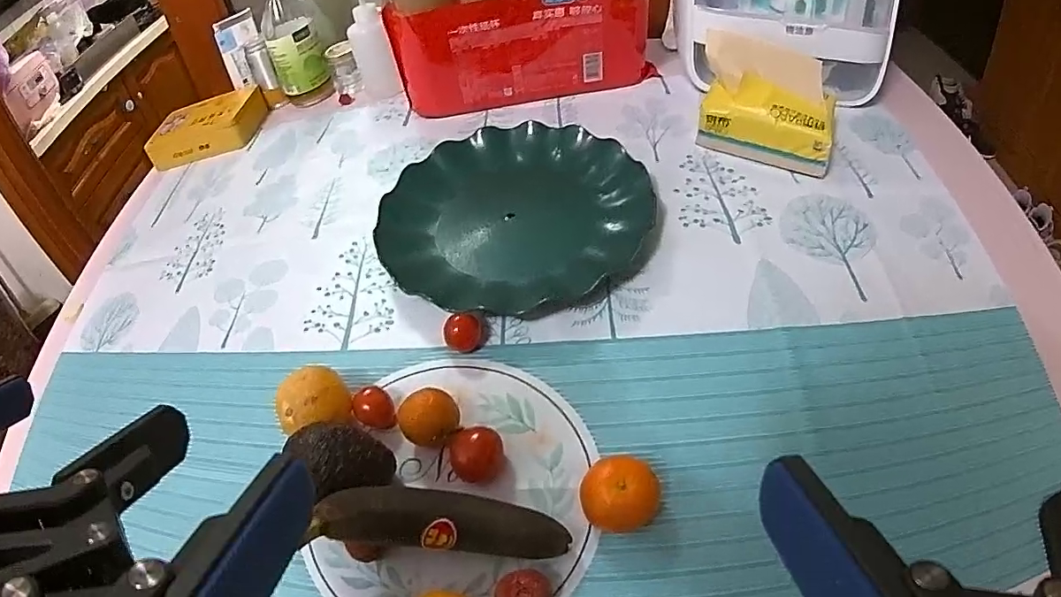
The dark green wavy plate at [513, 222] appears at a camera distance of 0.46 metres.
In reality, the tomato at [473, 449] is 0.04 metres wide.
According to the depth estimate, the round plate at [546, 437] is 0.34 metres from the camera.
